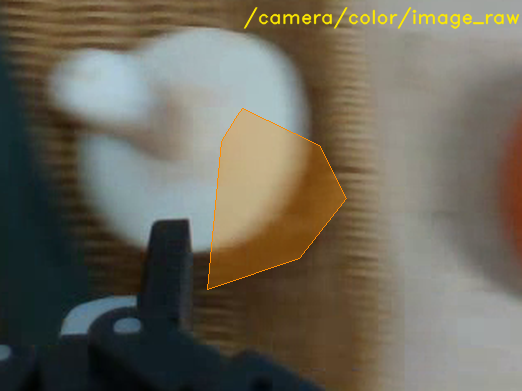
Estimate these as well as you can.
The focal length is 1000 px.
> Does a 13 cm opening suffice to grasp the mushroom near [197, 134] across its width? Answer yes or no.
yes
